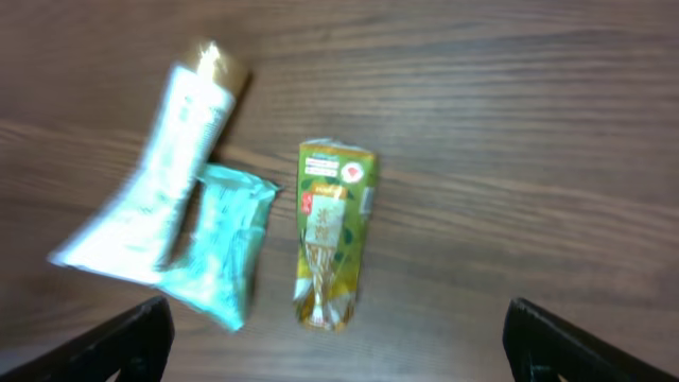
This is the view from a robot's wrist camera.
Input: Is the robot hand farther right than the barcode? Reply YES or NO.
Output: NO.
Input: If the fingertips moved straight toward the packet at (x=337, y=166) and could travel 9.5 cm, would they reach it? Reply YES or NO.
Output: NO.
